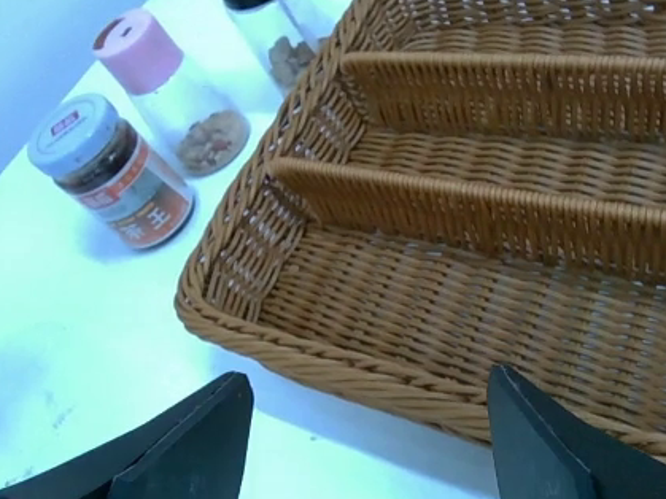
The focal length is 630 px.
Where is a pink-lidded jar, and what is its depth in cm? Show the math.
Position in the image: (189, 115)
Edge pixels: (141, 114), (201, 69)
Size in the image = sqrt((201 - 141)**2 + (114 - 69)**2) = 75 px
True size ~ 5.1 cm
Distance from the camera = focal length * true size / size in the image = 630 * 5.1 / 75 = 42.8 cm
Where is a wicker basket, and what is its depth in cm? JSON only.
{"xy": [588, 161], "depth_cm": 33.5}
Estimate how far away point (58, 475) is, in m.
0.086
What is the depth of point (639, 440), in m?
0.204
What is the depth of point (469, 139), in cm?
37.6
